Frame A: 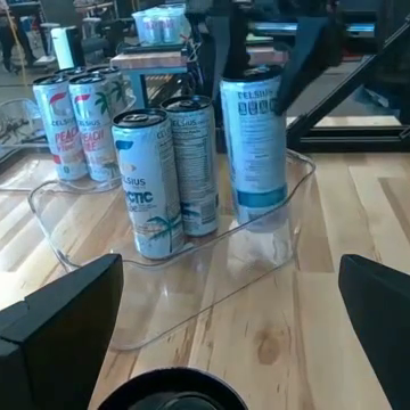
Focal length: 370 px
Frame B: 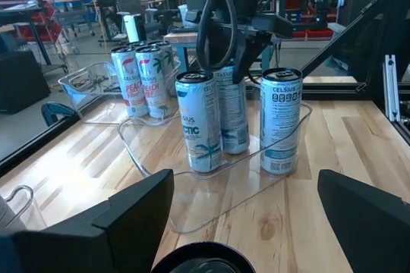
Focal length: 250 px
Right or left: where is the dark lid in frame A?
left
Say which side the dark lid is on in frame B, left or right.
right
